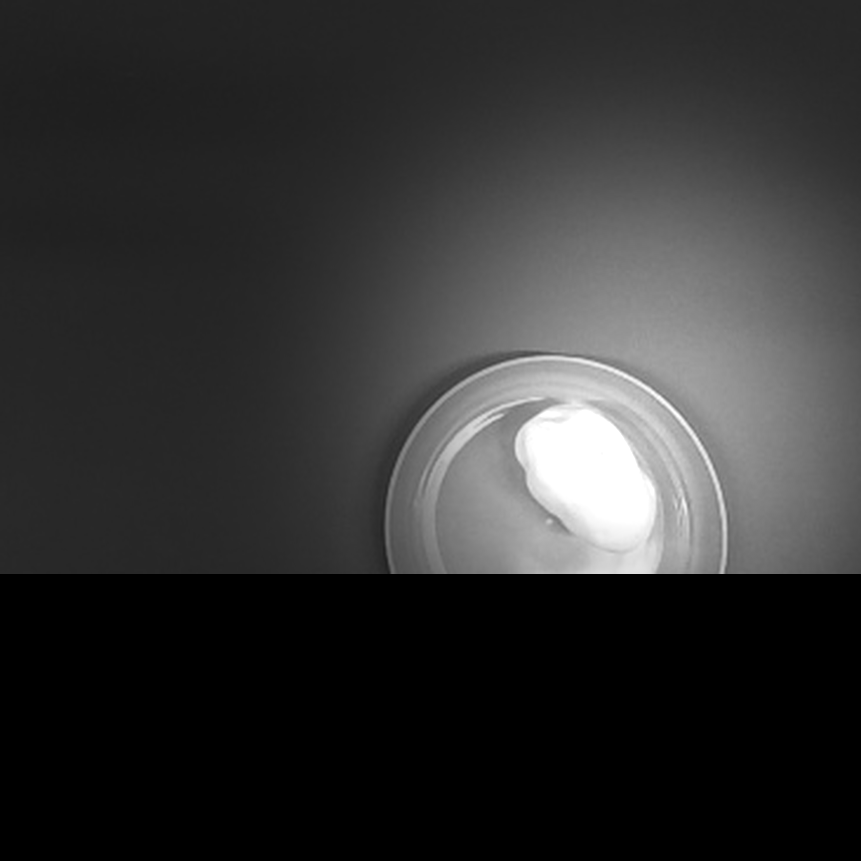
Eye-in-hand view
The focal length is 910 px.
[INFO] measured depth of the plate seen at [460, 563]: 54.1 cm
